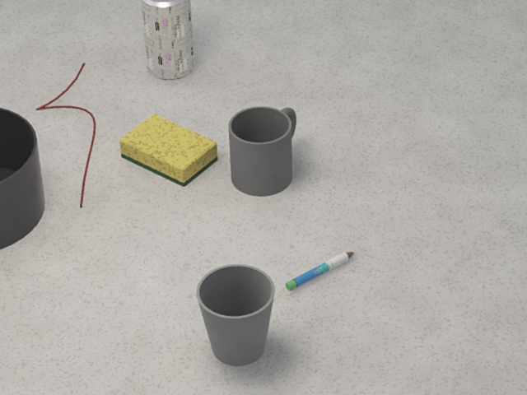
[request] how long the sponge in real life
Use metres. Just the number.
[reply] 0.11
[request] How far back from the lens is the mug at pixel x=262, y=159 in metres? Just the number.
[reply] 1.65
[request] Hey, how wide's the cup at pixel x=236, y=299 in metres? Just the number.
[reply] 0.07
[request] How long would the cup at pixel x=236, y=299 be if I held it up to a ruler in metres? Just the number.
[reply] 0.11
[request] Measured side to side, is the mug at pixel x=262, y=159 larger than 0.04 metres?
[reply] Yes.
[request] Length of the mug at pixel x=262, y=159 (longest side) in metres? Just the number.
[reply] 0.11
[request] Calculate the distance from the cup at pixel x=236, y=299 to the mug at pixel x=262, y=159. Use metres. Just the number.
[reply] 0.22
